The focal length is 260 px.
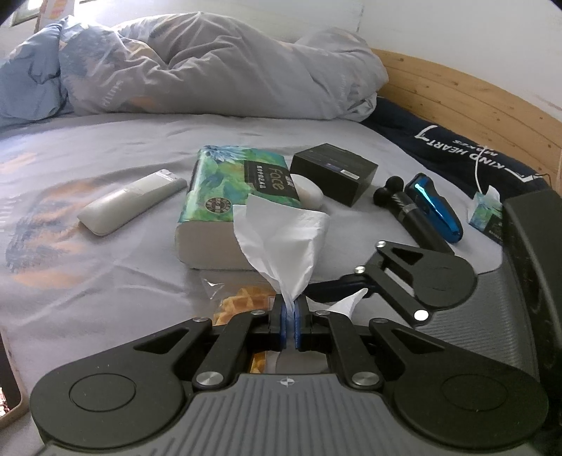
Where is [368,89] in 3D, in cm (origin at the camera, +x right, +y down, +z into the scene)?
(30.8, -59.6, 88.0)

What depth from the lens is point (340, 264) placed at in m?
0.25

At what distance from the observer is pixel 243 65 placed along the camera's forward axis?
0.55 m

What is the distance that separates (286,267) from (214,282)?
0.249 feet

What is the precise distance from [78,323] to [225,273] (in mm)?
124

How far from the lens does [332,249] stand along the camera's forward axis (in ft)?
0.87

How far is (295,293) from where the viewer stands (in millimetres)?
137

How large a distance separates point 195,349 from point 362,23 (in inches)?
71.88

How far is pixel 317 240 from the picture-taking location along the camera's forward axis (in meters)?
0.17

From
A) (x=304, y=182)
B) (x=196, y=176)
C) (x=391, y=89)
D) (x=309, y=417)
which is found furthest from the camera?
(x=391, y=89)

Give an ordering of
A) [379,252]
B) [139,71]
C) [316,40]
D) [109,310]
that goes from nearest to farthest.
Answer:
[109,310], [379,252], [139,71], [316,40]

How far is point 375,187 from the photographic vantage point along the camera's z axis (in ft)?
1.39

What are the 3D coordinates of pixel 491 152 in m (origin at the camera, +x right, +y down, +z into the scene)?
(0.579, -0.255, 0.565)

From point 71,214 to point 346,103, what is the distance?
2.986ft

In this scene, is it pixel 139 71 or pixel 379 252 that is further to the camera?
pixel 139 71

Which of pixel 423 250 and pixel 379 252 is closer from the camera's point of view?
pixel 423 250

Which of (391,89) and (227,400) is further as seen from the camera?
(391,89)

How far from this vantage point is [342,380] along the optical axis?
6.0 cm

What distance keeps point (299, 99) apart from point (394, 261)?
0.67m

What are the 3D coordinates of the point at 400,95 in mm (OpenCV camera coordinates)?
(531, -703, 1048)

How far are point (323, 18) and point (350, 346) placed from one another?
167.4cm

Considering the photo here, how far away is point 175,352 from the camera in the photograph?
0.07 meters

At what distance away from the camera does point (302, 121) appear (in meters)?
0.71
